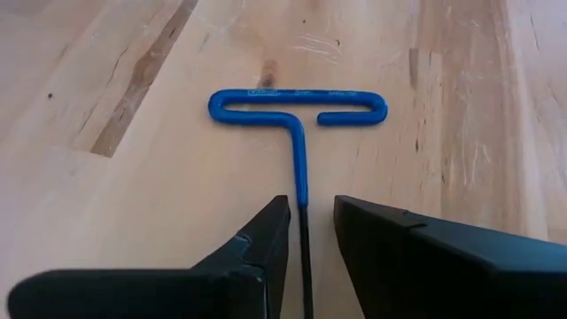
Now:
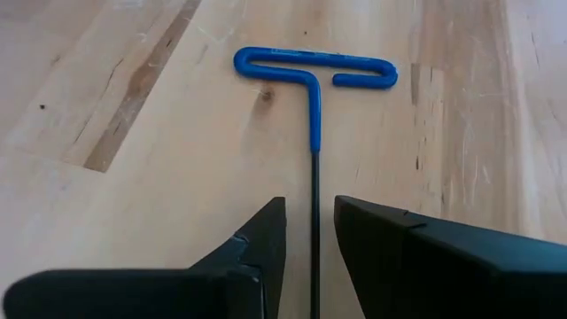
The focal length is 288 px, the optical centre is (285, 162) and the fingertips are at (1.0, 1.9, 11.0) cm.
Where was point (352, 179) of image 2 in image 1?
[352, 159]
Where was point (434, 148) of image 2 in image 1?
[434, 129]
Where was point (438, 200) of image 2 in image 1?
[439, 179]
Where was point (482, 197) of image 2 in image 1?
[482, 175]
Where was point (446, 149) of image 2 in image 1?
[446, 130]
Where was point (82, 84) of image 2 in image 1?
[88, 74]
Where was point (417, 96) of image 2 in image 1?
[416, 80]
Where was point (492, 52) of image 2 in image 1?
[491, 35]
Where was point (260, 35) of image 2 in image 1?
[260, 24]
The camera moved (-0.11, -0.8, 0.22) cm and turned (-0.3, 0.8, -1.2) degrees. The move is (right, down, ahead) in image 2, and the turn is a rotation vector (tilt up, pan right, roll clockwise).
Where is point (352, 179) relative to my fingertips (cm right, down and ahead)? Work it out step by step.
Same point in image 1: (352, 159)
Lens distortion: small
With the camera's turn undone = (352, 159) rotated by (0.3, -0.8, 1.2) degrees = (348, 159)
Parallax in y = 159 - 179 = -20 px
Pixels from centre = 159 - 162 = -3 px
Depth = (focal length × move down - pixels from centre × move ahead) / parallax = (288 × (-0.8) - (-3) × 0.22) / (-20) = (-230.4 - (-0.66)) / (-20) = -229.74 / (-20) = 11.5 cm
Right of the camera = (x - centre x) × depth / focal length = (352 - 285) × 11.5 / 288 = 2.7 cm
Down from the camera = (y - centre y) × depth / focal length = (179 - 162) × 11.5 / 288 = 0.7 cm
Offset = (right, down, depth) - fingertips = (2.7, 0.7, 11.5) - (1.0, 1.9, 11.0) = (1.7, -1.2, 0.5) cm
Would the fingertips close on that exact spot? maybe
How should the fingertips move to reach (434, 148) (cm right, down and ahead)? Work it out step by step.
Same point in image 1: (434, 129)
Lens distortion: small
With the camera's turn undone = (434, 129) rotated by (0.3, -0.8, 1.2) degrees = (430, 131)
Parallax in y = 131 - 148 = -17 px
Pixels from centre = 131 - 162 = -31 px
Depth = (focal length × move down - pixels from centre × move ahead) / parallax = (288 × (-0.8) - (-31) × 0.22) / (-17) = (-230.4 - (-6.82)) / (-17) = -223.58 / (-17) = 13.2 cm
Right of the camera = (x - centre x) × depth / focal length = (434 - 285) × 13.2 / 288 = 6.8 cm
Down from the camera = (y - centre y) × depth / focal length = (148 - 162) × 13.2 / 288 = -0.6 cm
Offset = (right, down, depth) - fingertips = (6.8, -0.6, 13.2) - (1.0, 1.9, 11.0) = (5.8, -2.5, 2.2) cm
Would the fingertips close on that exact spot? no
